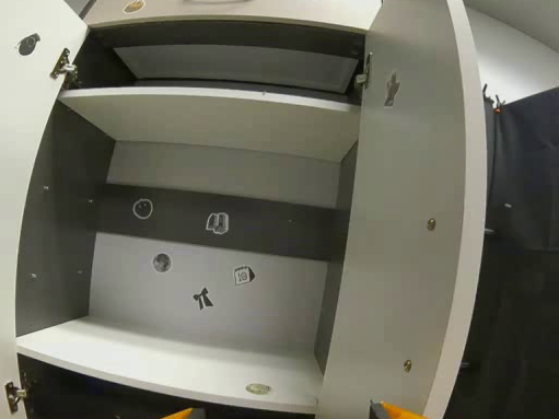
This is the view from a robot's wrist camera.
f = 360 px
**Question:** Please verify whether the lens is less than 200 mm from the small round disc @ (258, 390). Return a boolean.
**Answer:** false

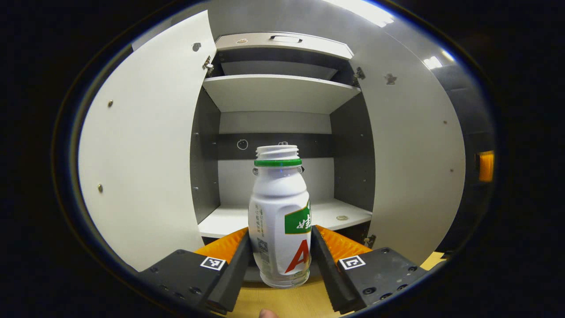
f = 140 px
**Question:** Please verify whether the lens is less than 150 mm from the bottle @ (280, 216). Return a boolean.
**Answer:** true

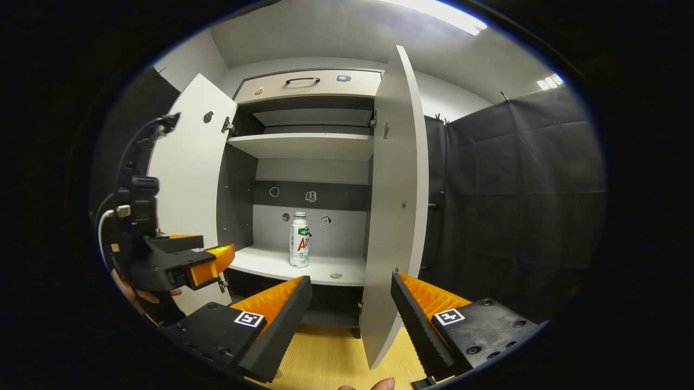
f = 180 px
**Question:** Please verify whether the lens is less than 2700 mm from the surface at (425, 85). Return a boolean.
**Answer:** true

